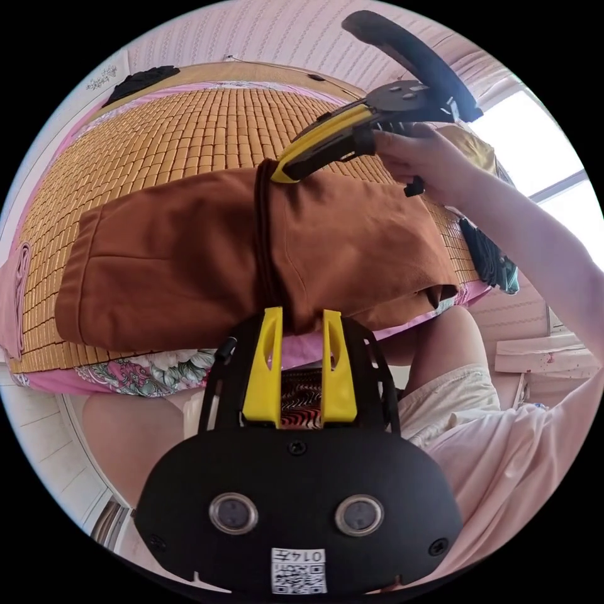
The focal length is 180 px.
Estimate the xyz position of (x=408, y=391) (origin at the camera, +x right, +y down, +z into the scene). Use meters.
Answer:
(0.234, 0.188, 0.333)

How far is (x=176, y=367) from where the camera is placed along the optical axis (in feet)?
0.651

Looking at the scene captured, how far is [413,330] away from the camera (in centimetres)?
49.6

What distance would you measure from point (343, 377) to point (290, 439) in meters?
0.037

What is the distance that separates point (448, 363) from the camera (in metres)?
0.301

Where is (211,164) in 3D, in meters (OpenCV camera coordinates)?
(-0.180, -0.278, 0.247)

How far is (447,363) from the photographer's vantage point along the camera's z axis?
30.3 cm

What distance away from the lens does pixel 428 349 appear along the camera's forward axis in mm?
382

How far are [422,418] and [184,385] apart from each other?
39.8 centimetres

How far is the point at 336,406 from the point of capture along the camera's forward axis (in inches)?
2.51

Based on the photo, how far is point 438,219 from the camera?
0.496m

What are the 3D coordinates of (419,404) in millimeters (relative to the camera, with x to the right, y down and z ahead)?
(219, 183, 266)

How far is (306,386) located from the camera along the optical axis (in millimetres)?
510

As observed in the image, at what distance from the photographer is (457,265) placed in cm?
47.6

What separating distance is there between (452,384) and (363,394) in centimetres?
34.4

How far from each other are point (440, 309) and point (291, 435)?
0.548m

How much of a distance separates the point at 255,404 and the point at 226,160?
1.344 feet
